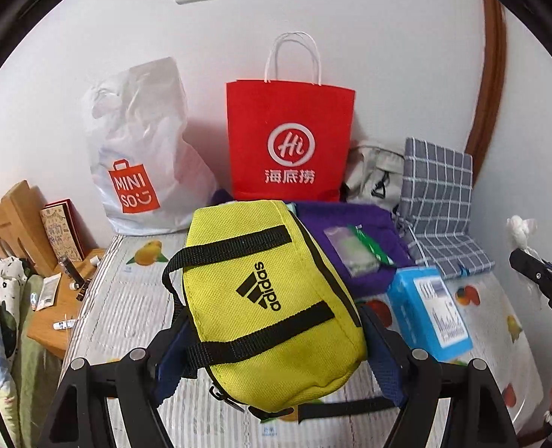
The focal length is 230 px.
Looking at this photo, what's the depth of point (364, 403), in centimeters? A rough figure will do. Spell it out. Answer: Twenty centimetres
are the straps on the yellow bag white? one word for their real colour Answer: black
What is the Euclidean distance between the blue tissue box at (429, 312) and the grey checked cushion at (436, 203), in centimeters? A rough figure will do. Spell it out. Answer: Twenty-nine centimetres
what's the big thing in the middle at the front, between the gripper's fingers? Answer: it's a yellow adidas bag with black straps.
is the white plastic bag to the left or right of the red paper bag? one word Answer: left
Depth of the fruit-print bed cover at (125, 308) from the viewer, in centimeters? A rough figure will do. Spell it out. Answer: Twenty-nine centimetres
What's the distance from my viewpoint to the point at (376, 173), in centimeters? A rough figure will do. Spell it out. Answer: Forty-seven centimetres
